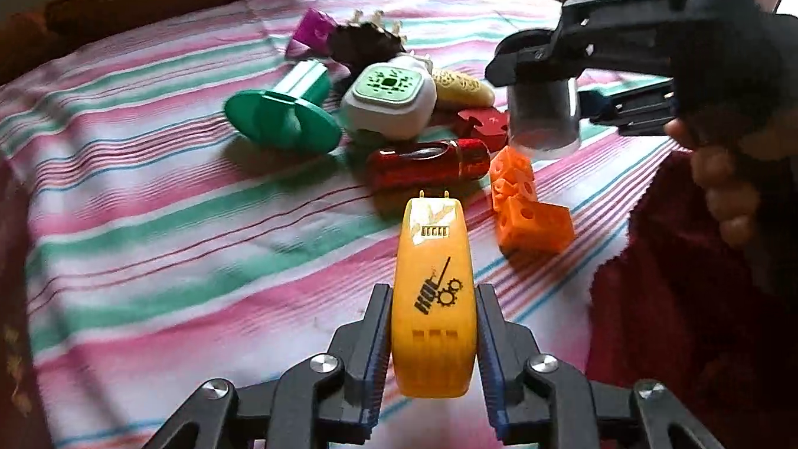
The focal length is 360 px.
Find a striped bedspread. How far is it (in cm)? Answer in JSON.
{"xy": [189, 255], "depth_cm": 14.6}
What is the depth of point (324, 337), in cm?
14.0
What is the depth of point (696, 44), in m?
0.106
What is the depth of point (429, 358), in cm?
9.8
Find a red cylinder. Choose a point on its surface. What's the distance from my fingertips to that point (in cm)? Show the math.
Where the fingertips would meet: pixel (432, 292), depth ≈ 13.1 cm
Red cylinder: pixel (445, 162), depth ≈ 20.9 cm
Ahead = object depth - fingertip depth = 20.9 - 13.1 = 7.8 cm
Right of the fingertips ≈ 0.7 cm
Down from the fingertips ≈ -5.5 cm
Distance = √(ahead² + right² + down²) = √(7.8² + 0.7² + (-5.5)²) = 9.6 cm
